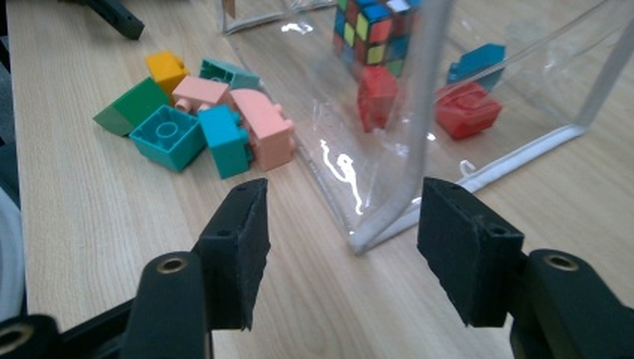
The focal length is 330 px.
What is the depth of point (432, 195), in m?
0.091
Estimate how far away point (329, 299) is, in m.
0.167
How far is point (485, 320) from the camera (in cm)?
7.4
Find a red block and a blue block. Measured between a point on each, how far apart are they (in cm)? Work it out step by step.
Red block: at (467, 108), depth ≈ 22.0 cm
Blue block: at (168, 138), depth ≈ 20.1 cm
Difference in the image plane ≈ 19.6 cm
Depth difference = 22.0 − 20.1 = 1.9 cm
Distance = √(difference in the image plane² + depth difference²) = √(19.6² + 1.9²) = 19.7 cm
